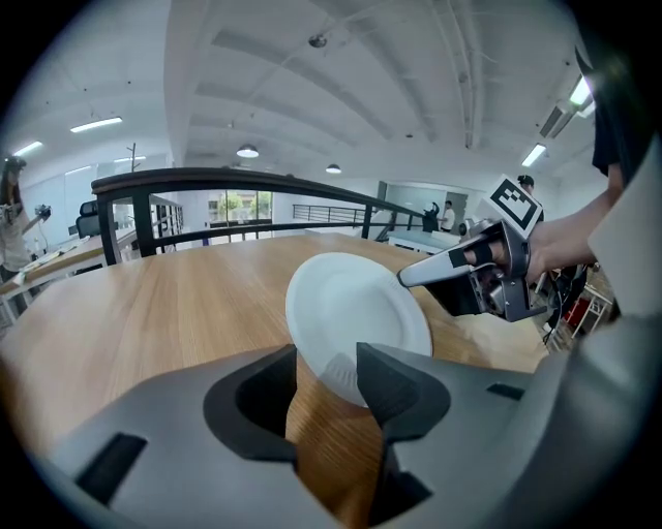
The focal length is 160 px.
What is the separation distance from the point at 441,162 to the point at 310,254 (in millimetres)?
6222

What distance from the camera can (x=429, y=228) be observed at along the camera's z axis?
2502mm

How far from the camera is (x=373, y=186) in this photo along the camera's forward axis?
5.87 meters

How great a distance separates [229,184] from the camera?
1.679 feet

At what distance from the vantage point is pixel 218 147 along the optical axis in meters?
4.46

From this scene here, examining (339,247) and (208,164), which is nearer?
(339,247)

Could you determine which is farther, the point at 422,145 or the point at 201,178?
the point at 422,145

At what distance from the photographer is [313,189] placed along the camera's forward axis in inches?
31.91

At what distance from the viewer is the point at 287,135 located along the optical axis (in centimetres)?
463.2

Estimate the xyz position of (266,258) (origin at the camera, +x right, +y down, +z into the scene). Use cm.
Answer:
(-16.0, -1.8, 37.7)

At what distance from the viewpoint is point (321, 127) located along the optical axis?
4242 mm

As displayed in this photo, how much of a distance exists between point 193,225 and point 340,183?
7039mm

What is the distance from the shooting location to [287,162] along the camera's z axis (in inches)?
270.91

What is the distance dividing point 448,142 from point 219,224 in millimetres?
10161

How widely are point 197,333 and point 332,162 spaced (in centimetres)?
780.7

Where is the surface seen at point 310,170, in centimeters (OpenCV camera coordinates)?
(-96.0, -478.4, 712.8)

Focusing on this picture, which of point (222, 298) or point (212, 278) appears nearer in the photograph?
point (222, 298)

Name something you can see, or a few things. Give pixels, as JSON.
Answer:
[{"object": "plate", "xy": [356, 319]}]
